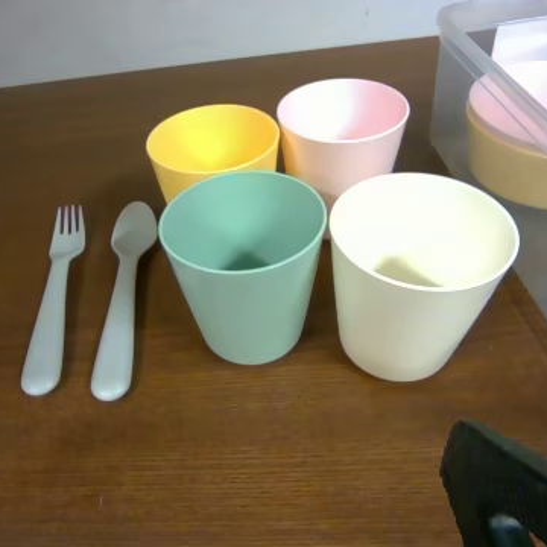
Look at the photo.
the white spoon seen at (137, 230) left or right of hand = left
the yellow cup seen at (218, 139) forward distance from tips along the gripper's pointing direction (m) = 0.255
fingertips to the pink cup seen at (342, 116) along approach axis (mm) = 264
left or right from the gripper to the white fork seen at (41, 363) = left
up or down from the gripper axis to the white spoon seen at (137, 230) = down
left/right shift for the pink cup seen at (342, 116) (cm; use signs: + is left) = -8.4
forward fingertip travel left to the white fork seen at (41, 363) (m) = 0.162
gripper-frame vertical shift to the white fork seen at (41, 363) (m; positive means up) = -0.099
